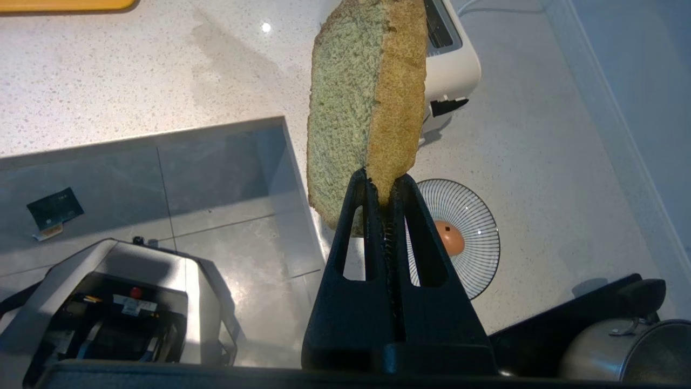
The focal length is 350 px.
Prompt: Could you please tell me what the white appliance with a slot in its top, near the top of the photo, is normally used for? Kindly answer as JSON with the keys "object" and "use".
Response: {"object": "toaster", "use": "toasting slices of bread"}

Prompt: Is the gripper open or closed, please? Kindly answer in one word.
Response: Closed

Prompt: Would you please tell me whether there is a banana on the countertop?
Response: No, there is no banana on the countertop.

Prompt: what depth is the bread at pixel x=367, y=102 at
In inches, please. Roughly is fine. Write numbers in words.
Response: Five inches.

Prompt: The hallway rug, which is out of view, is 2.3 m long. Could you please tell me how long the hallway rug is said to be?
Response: The hallway rug is said to be 2.3 m long.

